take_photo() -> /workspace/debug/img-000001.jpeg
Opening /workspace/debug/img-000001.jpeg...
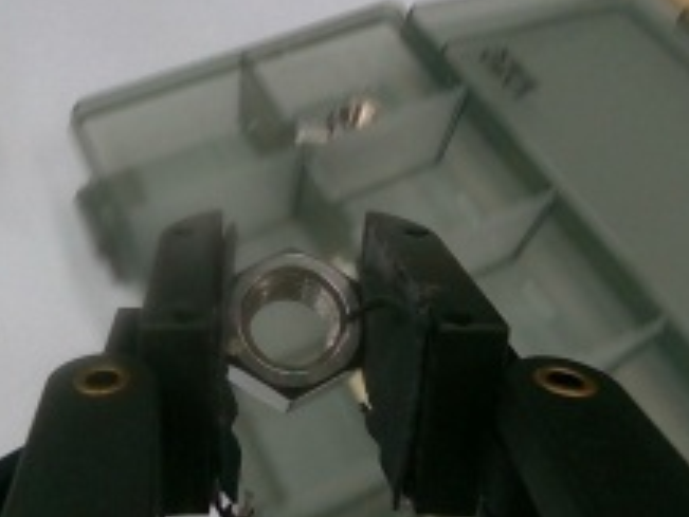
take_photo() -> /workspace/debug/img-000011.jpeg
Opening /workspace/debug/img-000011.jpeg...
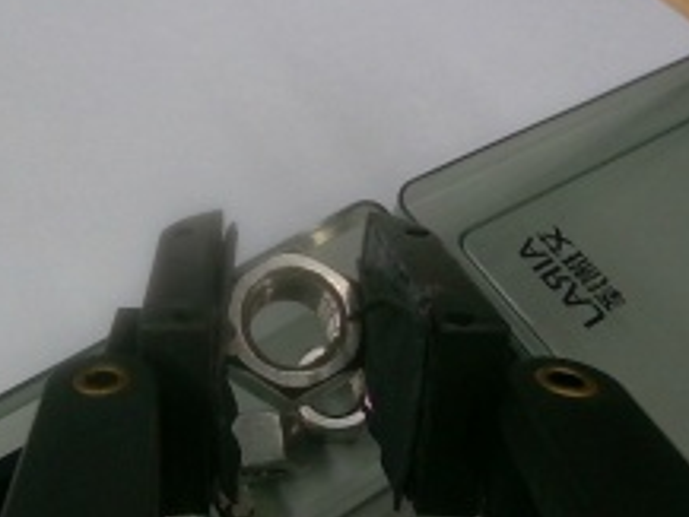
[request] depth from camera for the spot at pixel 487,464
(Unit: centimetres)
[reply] 7.6
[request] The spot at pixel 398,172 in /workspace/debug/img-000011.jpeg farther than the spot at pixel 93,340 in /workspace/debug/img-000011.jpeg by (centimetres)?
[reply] 3.3
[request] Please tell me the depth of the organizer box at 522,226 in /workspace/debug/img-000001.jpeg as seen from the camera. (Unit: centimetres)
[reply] 23.5
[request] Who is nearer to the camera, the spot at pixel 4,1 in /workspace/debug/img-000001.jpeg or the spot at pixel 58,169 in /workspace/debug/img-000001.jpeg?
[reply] spot at pixel 58,169 in /workspace/debug/img-000001.jpeg
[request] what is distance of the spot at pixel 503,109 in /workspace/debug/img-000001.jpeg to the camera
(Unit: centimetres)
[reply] 28.5
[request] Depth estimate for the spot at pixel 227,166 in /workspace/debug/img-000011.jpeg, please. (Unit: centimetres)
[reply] 20.8
